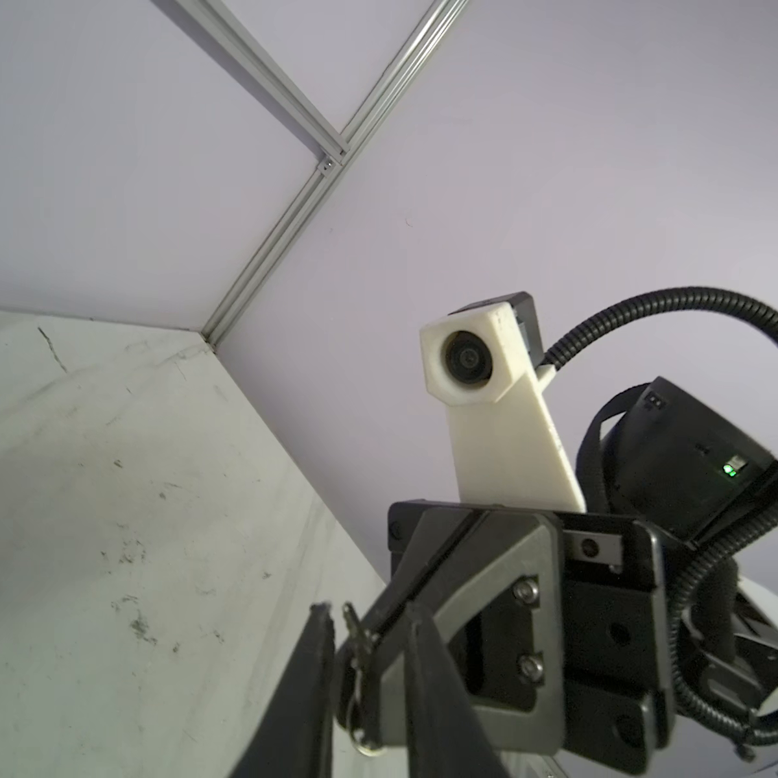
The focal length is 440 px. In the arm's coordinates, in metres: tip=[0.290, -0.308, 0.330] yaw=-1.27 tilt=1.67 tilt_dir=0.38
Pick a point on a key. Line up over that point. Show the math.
Key: pixel (361, 648)
Going straight down, the gripper lands: below the picture
Gap right in the picture ≈ 0.006 m
Gap up in the picture ≈ 0.007 m
Picture right, in the arm's axes = (cos(yaw), sin(yaw)) = (cos(-1.27), sin(-1.27)) = (0.296, -0.955)
Picture up, in the arm's axes = (-sin(yaw), cos(yaw)) = (0.955, 0.296)
Move = gap right × picture right + gap up × picture up = 0.006 × (0.296, -0.955) + 0.007 × (0.955, 0.296) = (0.008, -0.004) m
New position = tip + move = (0.290, -0.308) + (0.008, -0.004) = (0.298, -0.312) m
Distance to move = √(0.008² + (-0.004)²) = 0.009 m
Lined up before moving (within 0.02 m)? 0.009 < 0.02, so yes
